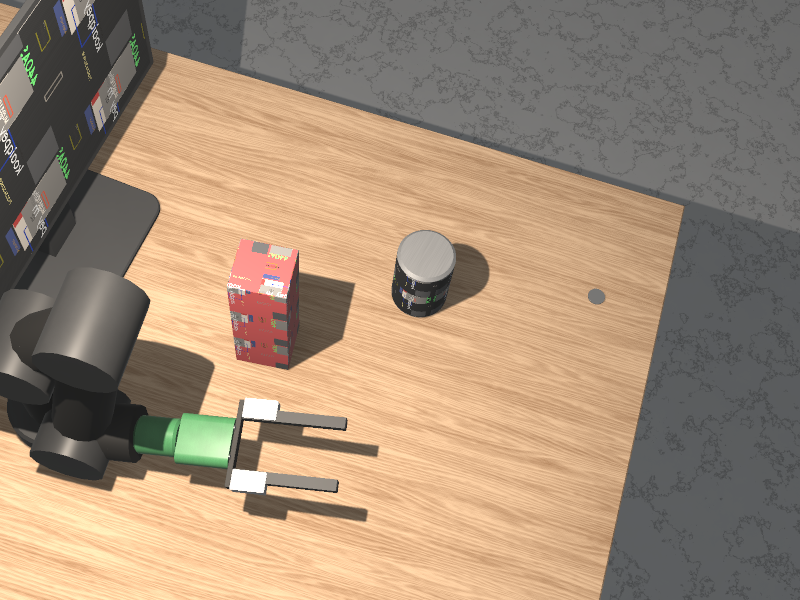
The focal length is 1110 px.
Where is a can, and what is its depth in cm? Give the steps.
Location: (423, 273)
Opposite edges: (395, 266), (450, 280)
Span in the image = sqrt((450 - 395)**2 + (280 - 266)**2) = 57 px
Actual span ~ 7.0 cm
Distance from the camera = focal length * actual span / span in the image = 1110 * 7.0 / 57 = 136.3 cm
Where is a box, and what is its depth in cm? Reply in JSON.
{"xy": [264, 303], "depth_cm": 125.0}
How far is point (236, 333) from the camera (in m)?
1.339
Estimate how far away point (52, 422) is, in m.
1.258
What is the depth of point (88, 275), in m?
1.083
